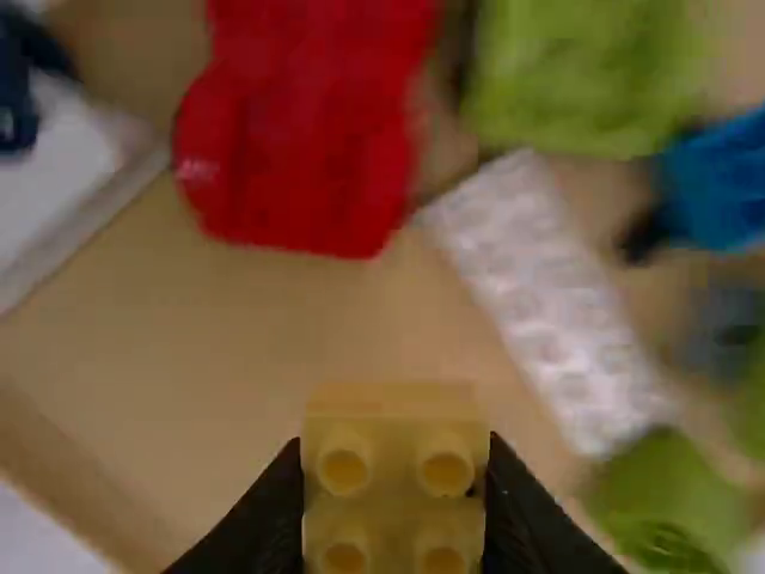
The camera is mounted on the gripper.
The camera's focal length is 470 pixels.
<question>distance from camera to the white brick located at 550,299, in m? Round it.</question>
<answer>0.15 m.</answer>
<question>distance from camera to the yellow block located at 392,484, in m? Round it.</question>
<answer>0.08 m.</answer>
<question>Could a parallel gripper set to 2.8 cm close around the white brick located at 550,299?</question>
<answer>Nope.</answer>
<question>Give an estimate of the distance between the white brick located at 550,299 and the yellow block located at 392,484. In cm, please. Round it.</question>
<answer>9 cm.</answer>
